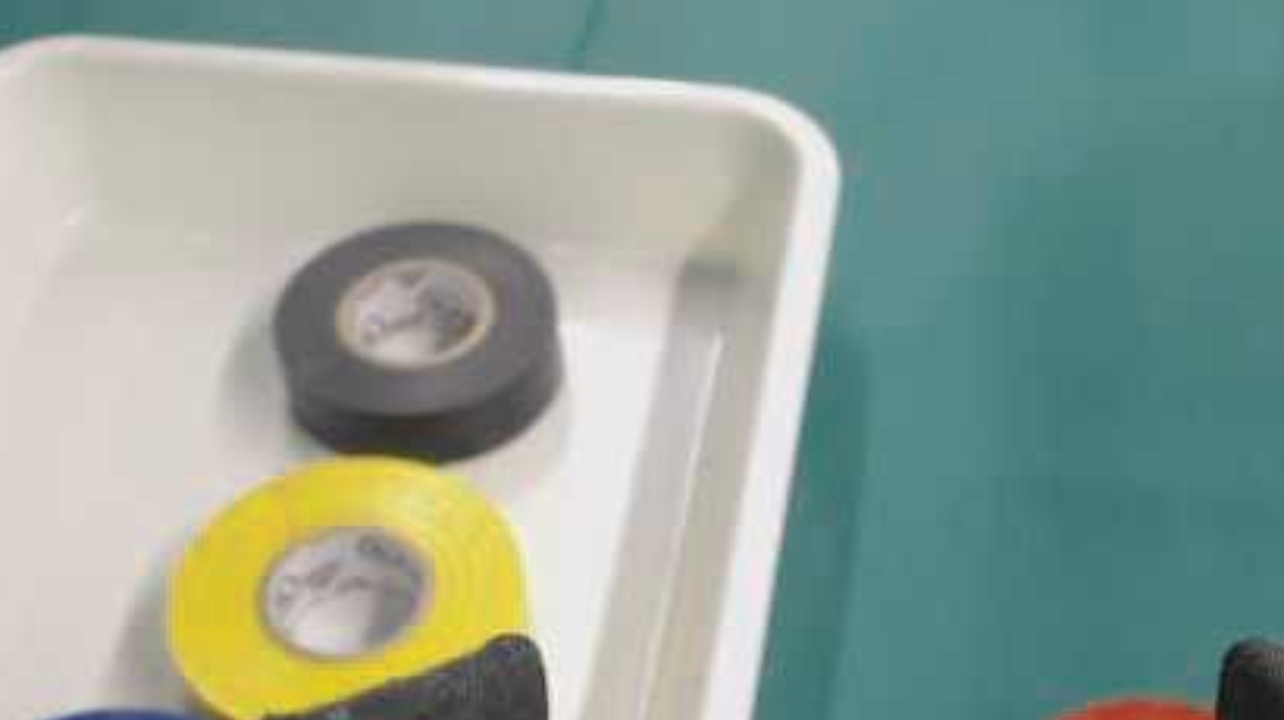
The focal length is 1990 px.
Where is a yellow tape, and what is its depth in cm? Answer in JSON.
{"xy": [346, 577], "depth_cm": 44.1}
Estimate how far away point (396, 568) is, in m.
0.437
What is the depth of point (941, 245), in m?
0.524
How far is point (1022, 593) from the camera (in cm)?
45.5
